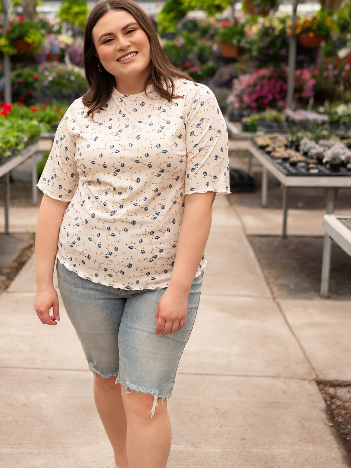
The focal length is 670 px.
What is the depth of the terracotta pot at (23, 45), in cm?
839.1
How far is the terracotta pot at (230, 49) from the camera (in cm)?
955.5
